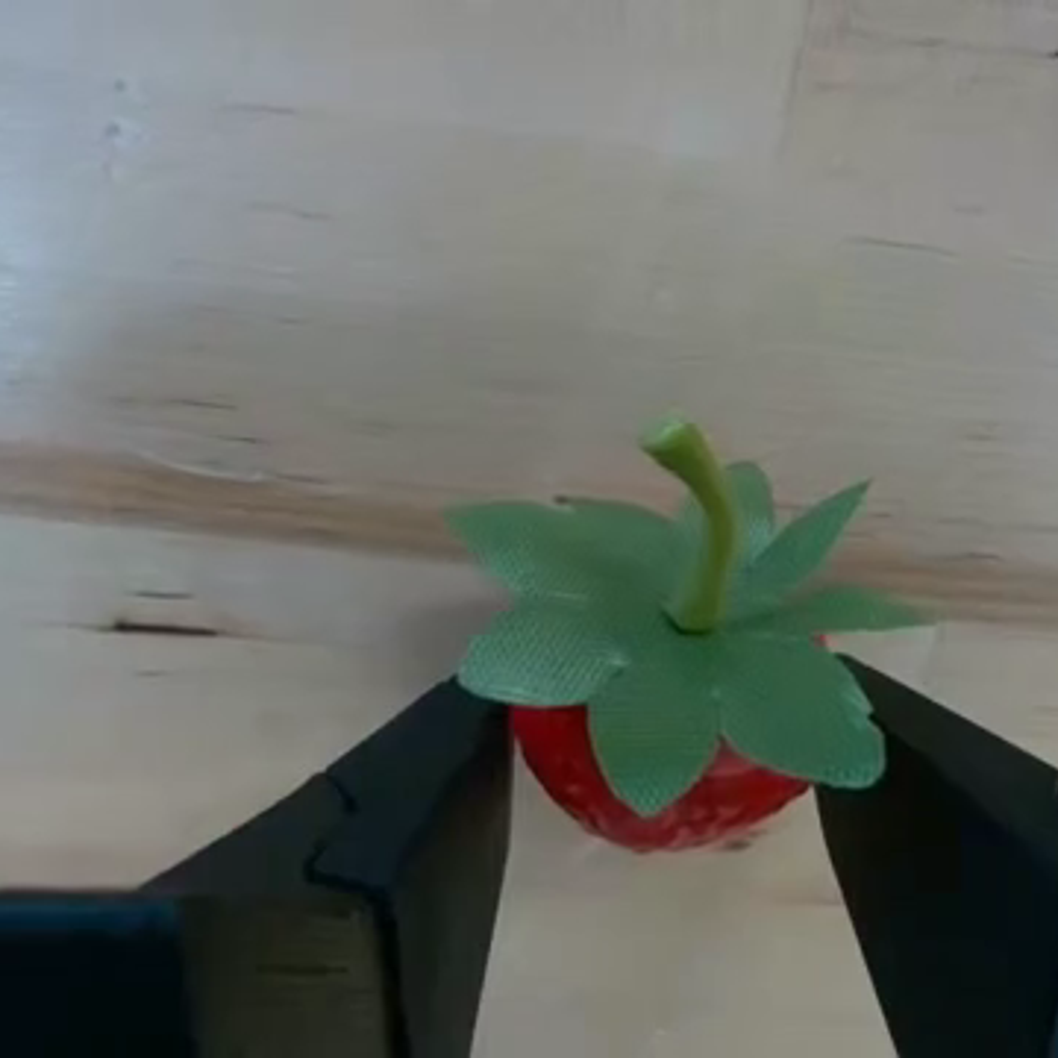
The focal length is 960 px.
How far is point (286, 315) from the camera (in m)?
0.095
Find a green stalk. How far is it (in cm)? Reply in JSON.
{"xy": [692, 612], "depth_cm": 9.2}
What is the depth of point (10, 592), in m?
0.104
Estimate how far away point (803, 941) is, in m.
0.130
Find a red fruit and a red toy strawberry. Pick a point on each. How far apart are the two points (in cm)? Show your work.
Red fruit: at (739, 794), depth ≈ 8.9 cm
Red toy strawberry: at (665, 674), depth ≈ 8.8 cm
Gap in the image plane ≈ 1.4 cm
Depth gap = 8.9 - 8.8 = 0.1 cm
Distance = √(gap in the image plane² + depth gap²) = √(1.4² + 0.1²) = 1.4 cm
